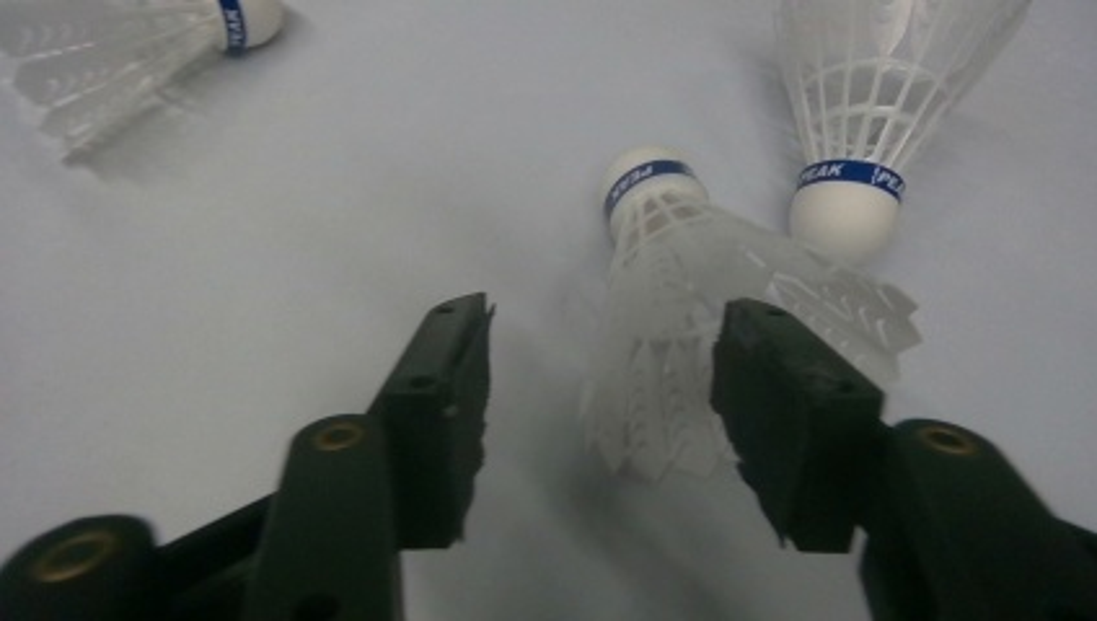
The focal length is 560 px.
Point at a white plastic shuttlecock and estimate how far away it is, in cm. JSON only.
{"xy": [699, 260], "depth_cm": 12.1}
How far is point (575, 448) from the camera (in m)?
0.135
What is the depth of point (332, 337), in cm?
14.4
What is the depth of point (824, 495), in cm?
7.1
